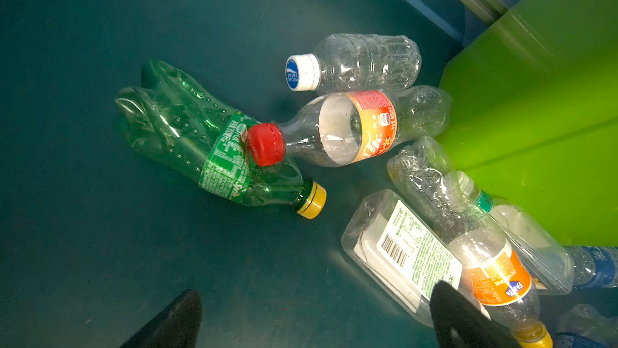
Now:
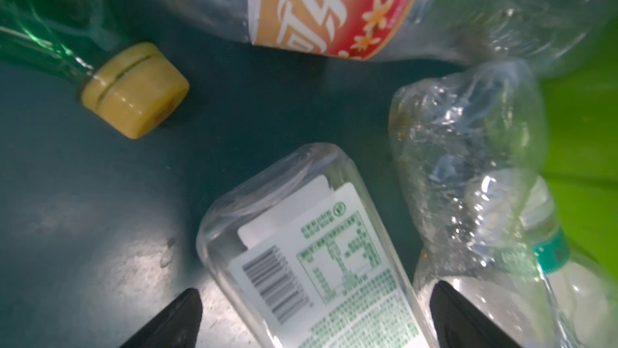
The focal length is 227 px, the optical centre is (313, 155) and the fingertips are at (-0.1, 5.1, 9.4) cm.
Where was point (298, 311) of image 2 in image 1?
[405, 260]
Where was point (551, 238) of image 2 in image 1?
[480, 195]
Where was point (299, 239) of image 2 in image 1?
[394, 227]
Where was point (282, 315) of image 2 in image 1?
[400, 263]
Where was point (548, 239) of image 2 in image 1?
[479, 196]
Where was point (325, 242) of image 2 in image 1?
[402, 226]
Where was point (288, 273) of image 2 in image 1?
[395, 244]
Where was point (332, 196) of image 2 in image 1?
[396, 207]
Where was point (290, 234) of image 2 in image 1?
[390, 226]
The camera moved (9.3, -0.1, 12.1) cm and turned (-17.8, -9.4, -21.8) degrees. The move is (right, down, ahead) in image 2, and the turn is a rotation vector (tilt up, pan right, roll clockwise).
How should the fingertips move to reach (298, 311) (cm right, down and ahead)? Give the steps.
In image 1: (405, 260)
Lens distortion: small
Without the rotation = (405, 260) rotated by (17.8, 9.4, 21.8) degrees = (406, 220)
Disparity in x = 406 − 298 = 108 px
Pixels from centre = 406 − 313 = 93 px
Depth = (focal length × move right − pixels from centre × move ahead) / disparity = (227 × 9.3 − 93 × 12.1) / 108 = (2111.1 − 1125.3) / 108 = 985.8 / 108 = 9.1 cm
Right of the camera ≈ -0.6 cm
Down from the camera ≈ 5.8 cm
Offset = (right, down, depth) − fingertips = (-0.6, 5.8, 9.1) − (-0.1, 5.1, 9.4) = (-0.5, 0.7, -0.3) cm
If I closed now, would that point be between the fingertips? yes
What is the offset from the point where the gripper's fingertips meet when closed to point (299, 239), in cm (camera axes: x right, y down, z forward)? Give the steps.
In image 1: (394, 227)
Lens distortion: small
Without the rotation = (394, 227) rotated by (17.8, 9.4, 21.8) degrees = (411, 189)
Disparity in x = 411 − 299 = 112 px
Pixels from centre = 411 − 313 = 98 px
Depth = (focal length × move right − pixels from centre × move ahead) / disparity = (227 × 9.3 − 98 × 12.1) / 112 = (2111.1 − 1185.8) / 112 = 925.3 / 112 = 8.3 cm
Right of the camera ≈ -0.5 cm
Down from the camera ≈ 2.8 cm
Offset = (right, down, depth) − fingertips = (-0.5, 2.8, 8.3) − (-0.1, 5.1, 9.4) = (-0.4, -2.3, -1.1) cm
If I closed now, would that point be between the fingertips? no
